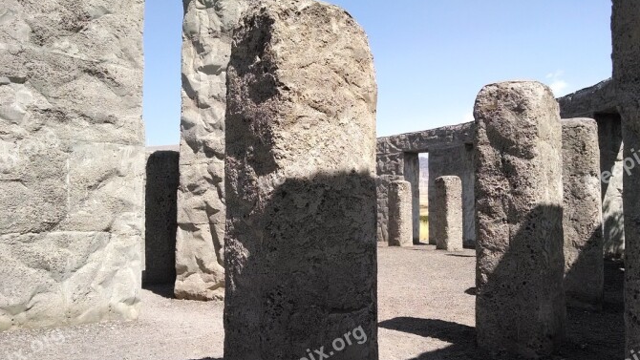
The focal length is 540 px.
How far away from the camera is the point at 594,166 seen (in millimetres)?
5972

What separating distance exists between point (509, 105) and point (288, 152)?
92.2 inches

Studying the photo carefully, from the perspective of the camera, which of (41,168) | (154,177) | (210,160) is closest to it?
(41,168)

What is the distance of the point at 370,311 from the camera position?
2.63m

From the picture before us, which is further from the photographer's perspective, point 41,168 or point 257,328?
point 41,168

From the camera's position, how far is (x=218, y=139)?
5.67 m

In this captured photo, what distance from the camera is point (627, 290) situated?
174 cm

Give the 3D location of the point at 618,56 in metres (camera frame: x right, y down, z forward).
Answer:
(1.00, -0.41, 1.78)

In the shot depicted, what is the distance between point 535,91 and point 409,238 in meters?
10.5

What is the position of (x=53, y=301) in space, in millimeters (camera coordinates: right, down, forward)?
(-1976, 900, 4027)

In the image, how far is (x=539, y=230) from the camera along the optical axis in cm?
395

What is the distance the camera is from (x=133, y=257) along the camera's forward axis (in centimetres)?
447

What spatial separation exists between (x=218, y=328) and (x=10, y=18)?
2810 mm

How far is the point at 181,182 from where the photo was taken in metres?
5.80

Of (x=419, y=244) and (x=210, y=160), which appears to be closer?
(x=210, y=160)

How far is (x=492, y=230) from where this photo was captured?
4164 millimetres

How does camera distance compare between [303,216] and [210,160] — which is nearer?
[303,216]

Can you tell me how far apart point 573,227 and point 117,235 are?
15.6 feet

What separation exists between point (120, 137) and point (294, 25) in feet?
8.02

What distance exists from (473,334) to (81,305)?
3.21 metres

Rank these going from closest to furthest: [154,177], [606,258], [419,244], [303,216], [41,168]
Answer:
[303,216], [41,168], [154,177], [606,258], [419,244]

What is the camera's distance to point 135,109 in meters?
4.56

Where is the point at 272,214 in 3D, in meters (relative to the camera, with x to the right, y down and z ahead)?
(-0.21, 0.16, 2.44)
